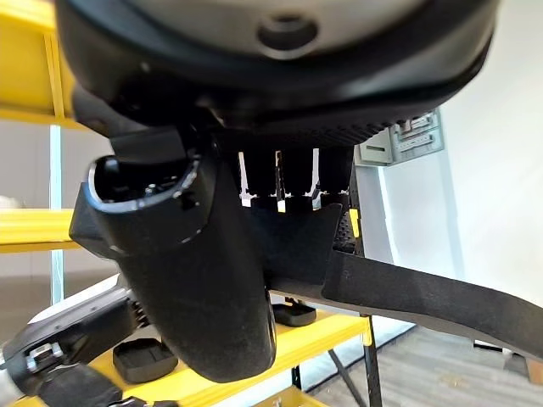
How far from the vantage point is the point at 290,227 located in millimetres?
98

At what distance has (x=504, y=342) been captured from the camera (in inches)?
4.04

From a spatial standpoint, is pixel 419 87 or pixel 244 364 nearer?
pixel 419 87

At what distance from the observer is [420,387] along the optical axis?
128.6 cm

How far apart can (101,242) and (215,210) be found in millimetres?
58

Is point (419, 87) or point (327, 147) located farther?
point (327, 147)

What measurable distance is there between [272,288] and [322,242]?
2.6 centimetres

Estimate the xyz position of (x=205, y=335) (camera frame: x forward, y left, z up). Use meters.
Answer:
(0.080, 0.021, -0.039)

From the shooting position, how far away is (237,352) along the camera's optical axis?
0.279ft

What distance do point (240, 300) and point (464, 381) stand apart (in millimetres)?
1754

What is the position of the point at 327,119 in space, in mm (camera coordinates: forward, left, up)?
(61, -13, 22)

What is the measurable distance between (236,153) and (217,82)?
0.024 meters

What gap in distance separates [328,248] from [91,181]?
76 millimetres

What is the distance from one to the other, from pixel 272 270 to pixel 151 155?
2.19 inches

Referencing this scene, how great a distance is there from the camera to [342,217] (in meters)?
0.107

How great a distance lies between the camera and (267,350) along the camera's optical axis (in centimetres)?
9.2

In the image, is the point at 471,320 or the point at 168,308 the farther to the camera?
the point at 471,320

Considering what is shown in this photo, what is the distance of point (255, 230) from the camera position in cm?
9.3

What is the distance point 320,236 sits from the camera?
95 millimetres

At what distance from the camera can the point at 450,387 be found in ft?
4.102

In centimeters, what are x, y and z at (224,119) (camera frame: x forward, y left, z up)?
(6.2, 1.1, 2.3)
